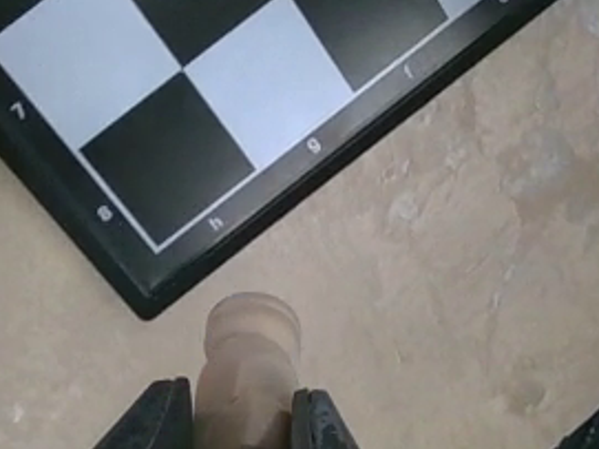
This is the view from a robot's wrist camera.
[request] Estimate how far from the lens the spot at (356,293) is. I need it in millimetres. Format: JSON
[reply] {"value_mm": 280}
[request] Relative to the camera, is the spot at (246,447) farther off than the spot at (449,242)? Format: JSON
[reply] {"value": false}
[request] Answer this for the image: the spot at (542,293) closer to the camera than the spot at (177,191)? Format: JSON
[reply] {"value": false}
[request] Estimate depth: the spot at (100,427). I need it in millimetres. Format: JSON
[reply] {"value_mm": 266}
[request] The spot at (100,427) and the spot at (449,242): distance? I need it in millimetres. Format: JSON
[reply] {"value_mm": 115}
[request] What's the distance from my viewpoint to the spot at (3,136)? I need it in millimetres. Format: JSON
[reply] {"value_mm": 222}
